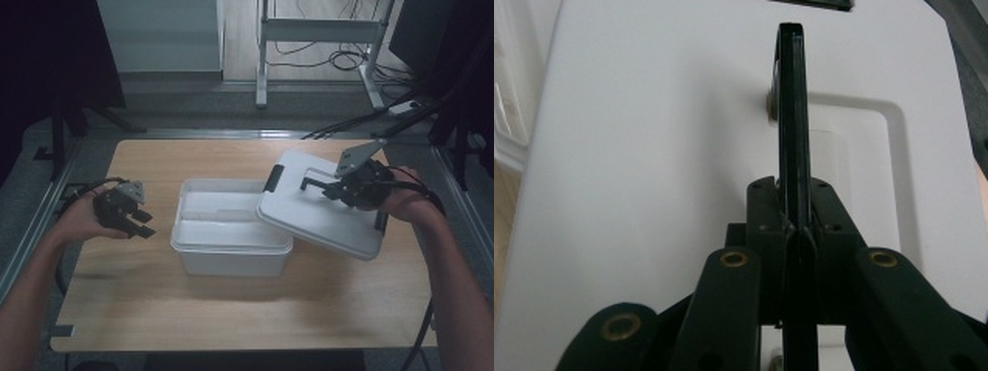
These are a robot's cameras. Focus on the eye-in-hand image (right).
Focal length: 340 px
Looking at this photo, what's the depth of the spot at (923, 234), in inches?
The depth is 7.1 inches.

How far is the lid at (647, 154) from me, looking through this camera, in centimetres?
I'd estimate 16.3 centimetres.

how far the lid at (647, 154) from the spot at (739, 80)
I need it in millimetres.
Somewhere around 64 millimetres.

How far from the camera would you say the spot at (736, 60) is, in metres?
Somewhere near 0.185 metres.

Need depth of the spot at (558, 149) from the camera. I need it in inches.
I'd say 5.9 inches.

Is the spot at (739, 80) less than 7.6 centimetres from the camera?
No

